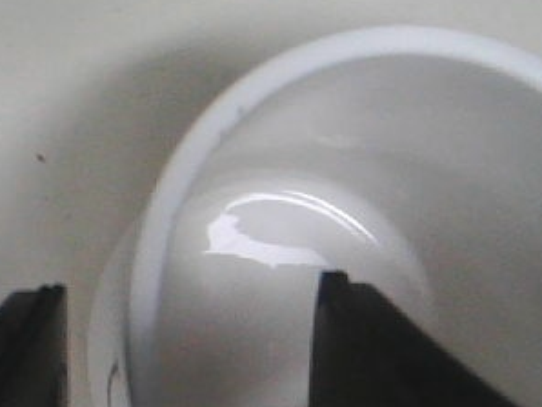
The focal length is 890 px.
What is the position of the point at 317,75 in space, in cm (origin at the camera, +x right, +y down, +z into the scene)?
(0.7, -2.1, 14.3)

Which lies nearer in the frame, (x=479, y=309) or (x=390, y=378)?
(x=390, y=378)

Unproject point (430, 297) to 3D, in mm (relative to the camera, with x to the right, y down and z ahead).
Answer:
(37, 22, 218)

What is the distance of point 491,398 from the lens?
0.090 m

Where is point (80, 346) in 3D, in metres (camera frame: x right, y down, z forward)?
(-0.043, 0.032, 0.200)

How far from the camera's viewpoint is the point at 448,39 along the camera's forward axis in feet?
0.470

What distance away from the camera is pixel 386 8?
23.9 cm

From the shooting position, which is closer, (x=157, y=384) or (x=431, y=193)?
(x=157, y=384)

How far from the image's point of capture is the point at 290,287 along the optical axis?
0.212 m

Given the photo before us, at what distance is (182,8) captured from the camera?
221 millimetres

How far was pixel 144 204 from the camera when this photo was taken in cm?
21.0

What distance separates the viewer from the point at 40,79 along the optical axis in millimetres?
208

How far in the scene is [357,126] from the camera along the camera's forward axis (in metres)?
0.180

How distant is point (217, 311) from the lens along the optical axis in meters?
0.208

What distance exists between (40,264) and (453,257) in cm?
9.2

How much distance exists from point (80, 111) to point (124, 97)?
1.1 centimetres

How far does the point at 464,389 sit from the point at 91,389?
0.125 m

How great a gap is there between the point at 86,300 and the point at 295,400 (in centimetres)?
5.2

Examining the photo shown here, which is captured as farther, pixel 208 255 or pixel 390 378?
pixel 208 255

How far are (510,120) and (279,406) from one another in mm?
87

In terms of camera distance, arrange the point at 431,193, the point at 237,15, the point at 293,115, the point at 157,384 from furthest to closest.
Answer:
1. the point at 237,15
2. the point at 431,193
3. the point at 293,115
4. the point at 157,384

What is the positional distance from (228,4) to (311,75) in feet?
0.302

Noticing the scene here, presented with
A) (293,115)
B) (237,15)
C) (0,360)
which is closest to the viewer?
(0,360)
